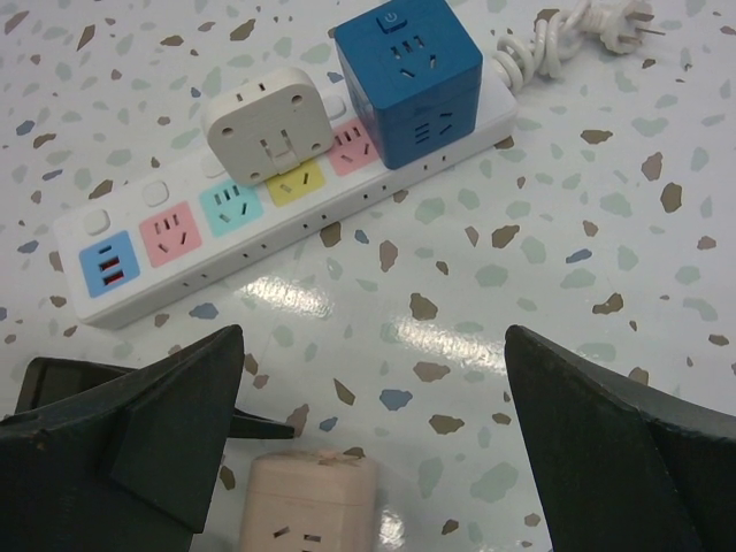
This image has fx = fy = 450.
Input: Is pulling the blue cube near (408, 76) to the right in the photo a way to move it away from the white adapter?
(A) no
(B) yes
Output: (B)
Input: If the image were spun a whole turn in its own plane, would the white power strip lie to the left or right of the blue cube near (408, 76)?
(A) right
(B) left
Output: (B)
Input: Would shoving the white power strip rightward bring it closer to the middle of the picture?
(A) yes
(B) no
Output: (A)
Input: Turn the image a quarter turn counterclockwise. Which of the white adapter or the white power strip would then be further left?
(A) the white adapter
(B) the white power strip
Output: (A)
